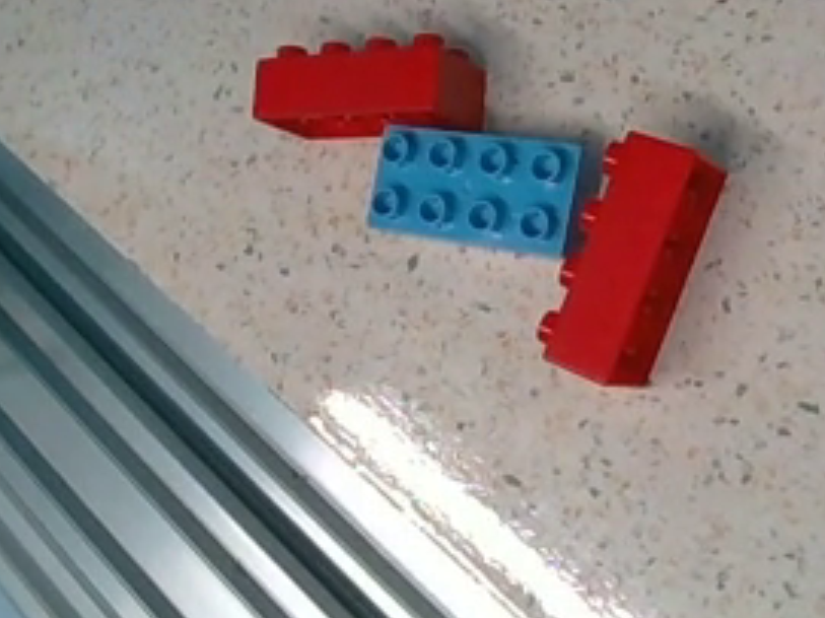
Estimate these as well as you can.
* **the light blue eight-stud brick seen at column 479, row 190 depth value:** 13.3 inches
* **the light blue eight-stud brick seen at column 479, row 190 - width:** 1.2 inches
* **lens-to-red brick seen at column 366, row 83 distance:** 13.7 inches
